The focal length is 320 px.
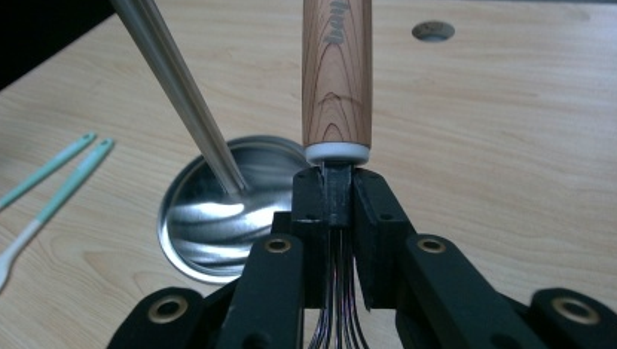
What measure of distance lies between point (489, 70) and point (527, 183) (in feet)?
0.47

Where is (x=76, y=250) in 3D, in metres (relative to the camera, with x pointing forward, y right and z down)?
(0.270, -0.195, 0.064)

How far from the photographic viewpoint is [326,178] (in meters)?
0.10

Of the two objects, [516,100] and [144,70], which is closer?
[516,100]

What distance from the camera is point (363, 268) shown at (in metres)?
0.08

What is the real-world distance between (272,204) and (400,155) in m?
0.12

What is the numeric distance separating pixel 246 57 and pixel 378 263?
39.5 centimetres

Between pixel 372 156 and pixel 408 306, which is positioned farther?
pixel 372 156

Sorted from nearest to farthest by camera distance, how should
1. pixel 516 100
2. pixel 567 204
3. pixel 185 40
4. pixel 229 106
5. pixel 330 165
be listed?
pixel 330 165 < pixel 567 204 < pixel 516 100 < pixel 229 106 < pixel 185 40

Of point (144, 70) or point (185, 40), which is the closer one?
point (144, 70)

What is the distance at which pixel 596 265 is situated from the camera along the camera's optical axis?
200 millimetres

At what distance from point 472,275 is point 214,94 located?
0.36 m

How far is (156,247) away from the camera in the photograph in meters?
0.26

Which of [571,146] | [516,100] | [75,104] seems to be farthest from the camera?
[75,104]

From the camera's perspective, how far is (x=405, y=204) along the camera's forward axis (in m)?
0.25

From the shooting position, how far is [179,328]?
0.168ft

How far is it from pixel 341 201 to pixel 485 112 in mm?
256

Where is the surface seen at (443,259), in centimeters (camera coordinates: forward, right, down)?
(6.6, 2.8, 1.7)

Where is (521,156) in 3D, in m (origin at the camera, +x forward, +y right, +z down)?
(0.257, 0.170, -0.014)

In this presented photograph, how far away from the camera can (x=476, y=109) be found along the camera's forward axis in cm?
29.7

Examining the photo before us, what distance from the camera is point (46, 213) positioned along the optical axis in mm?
296

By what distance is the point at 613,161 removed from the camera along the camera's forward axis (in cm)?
24.2
